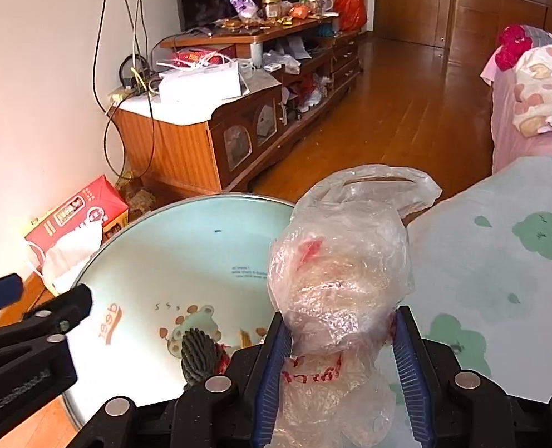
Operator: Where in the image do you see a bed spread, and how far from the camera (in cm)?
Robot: (537, 313), 15.4 cm
